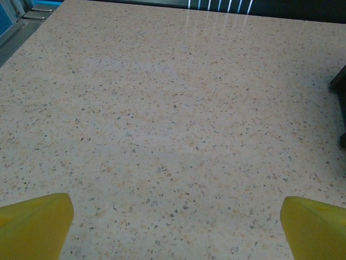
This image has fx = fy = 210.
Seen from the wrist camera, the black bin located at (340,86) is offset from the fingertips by 204 millimeters to the right.
